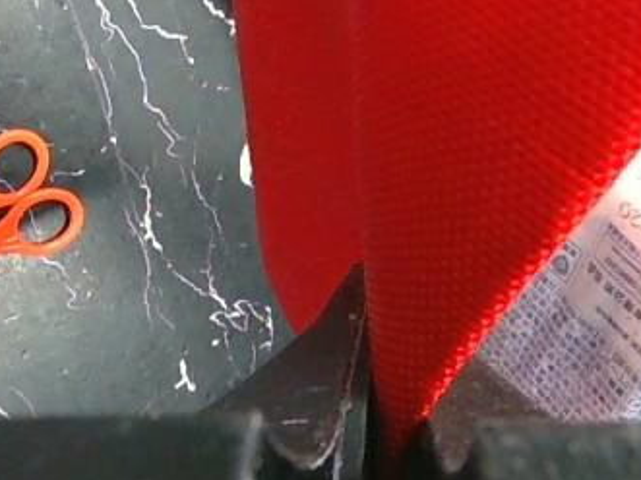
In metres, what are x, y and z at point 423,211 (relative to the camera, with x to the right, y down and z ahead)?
(0.010, -0.003, 0.077)

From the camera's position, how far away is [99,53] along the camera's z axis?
0.288 m

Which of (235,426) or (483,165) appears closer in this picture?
(235,426)

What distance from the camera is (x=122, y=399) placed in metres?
0.316

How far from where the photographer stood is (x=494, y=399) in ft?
0.268

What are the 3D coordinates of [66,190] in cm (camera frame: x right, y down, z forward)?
(-9.2, -1.9, 28.7)

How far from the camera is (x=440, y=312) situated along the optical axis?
0.254 feet

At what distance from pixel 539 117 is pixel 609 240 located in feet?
0.197

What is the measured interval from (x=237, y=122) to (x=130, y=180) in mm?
57

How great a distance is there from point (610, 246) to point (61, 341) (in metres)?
0.228

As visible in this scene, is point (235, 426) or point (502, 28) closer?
point (235, 426)

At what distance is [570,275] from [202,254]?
22.5 centimetres

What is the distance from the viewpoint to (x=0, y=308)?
0.277 meters

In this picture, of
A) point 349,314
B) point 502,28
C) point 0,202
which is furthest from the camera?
point 0,202

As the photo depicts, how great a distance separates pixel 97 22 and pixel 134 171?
0.191 ft

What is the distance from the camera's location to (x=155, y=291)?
0.319 meters

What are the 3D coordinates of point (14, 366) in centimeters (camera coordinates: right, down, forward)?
(-10.8, 4.4, 28.3)

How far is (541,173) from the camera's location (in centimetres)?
6.9

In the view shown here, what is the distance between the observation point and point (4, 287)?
10.89 inches

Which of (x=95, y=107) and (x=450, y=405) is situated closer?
(x=450, y=405)

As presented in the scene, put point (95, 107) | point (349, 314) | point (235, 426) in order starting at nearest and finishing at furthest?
point (235, 426), point (349, 314), point (95, 107)

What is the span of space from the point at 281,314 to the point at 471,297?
29.6 centimetres

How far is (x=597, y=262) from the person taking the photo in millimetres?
123
